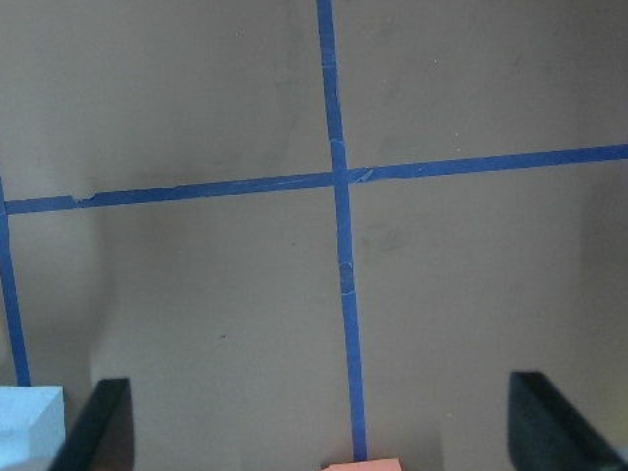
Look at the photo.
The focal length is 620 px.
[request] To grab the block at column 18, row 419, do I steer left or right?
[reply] Left
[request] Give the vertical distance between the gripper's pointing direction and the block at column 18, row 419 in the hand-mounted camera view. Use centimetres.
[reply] Down: 14.3 cm
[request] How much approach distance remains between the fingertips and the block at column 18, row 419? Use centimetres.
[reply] 24.6 cm
